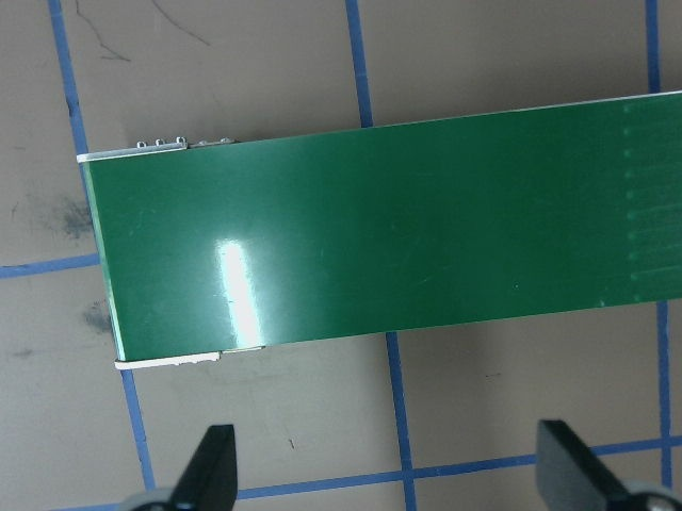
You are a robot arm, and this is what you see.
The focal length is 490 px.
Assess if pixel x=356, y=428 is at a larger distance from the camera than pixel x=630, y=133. yep
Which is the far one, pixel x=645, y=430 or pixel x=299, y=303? pixel x=645, y=430
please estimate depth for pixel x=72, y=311 0.437m
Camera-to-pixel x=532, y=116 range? 0.346m
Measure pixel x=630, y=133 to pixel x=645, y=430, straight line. 0.279m
